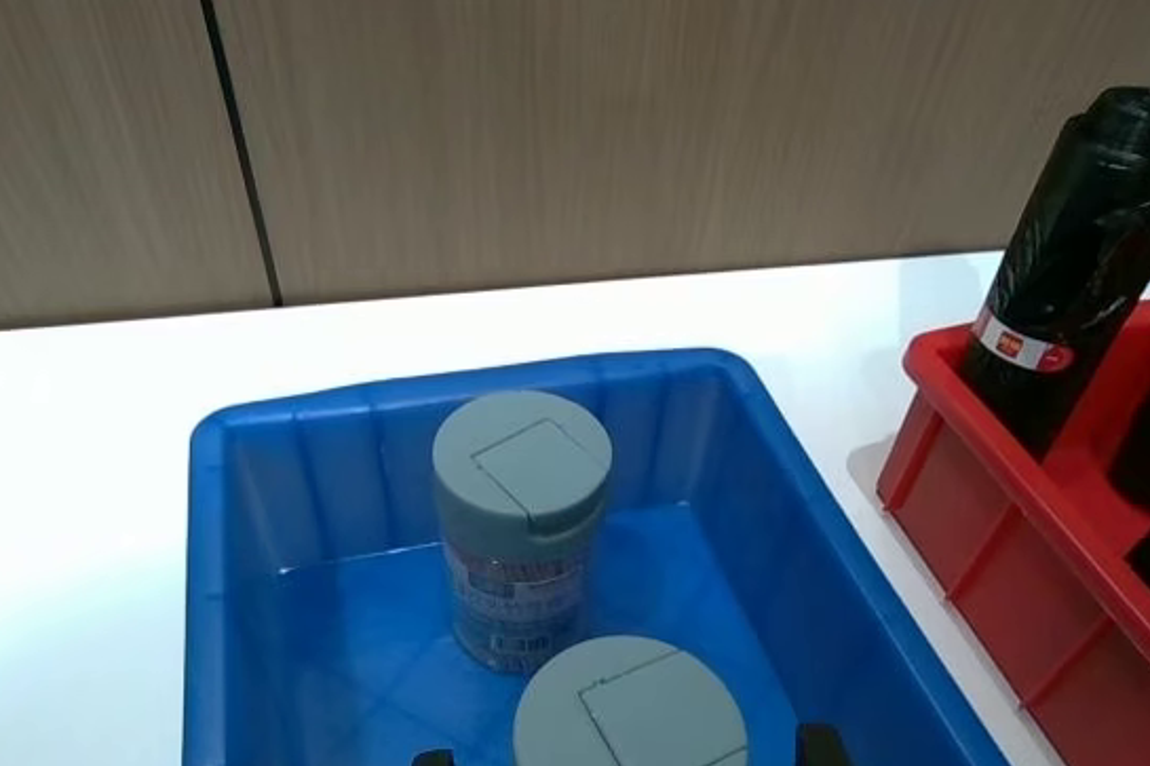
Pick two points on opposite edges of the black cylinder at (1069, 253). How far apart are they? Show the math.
Real size ≈ 3.8 cm
Endpoints: (1017, 228), (1142, 288)
Size in pixels = √((1142 - 1017)² + (288 - 228)²) = 139 px
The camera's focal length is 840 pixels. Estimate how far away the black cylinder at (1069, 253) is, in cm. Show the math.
Depth = focal length · real size / size in pixels = 840 · 3.8 / 139 = 23.0 cm
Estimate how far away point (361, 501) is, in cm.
26.6
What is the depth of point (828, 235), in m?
0.458
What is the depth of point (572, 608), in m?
0.243
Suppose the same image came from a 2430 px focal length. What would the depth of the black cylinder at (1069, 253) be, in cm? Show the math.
Depth = focal length · real size / size in pixels = 2430 · 3.8 / 139 = 66.4 cm
